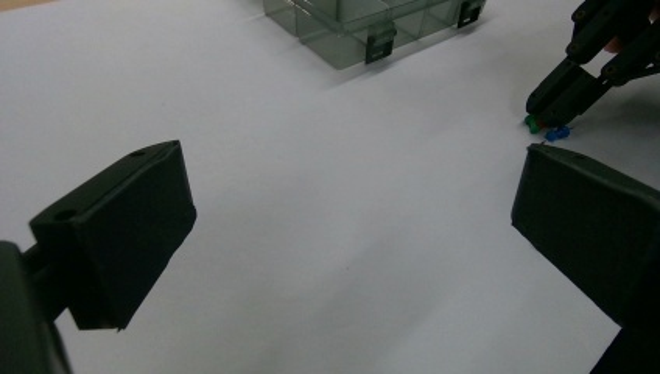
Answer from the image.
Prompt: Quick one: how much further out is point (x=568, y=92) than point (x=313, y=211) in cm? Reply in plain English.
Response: by 3.3 cm

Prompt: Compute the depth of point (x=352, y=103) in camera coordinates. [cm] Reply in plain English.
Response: Its depth is about 25.7 cm.

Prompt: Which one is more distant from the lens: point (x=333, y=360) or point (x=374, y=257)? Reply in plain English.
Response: Point (x=374, y=257) is the farther one.

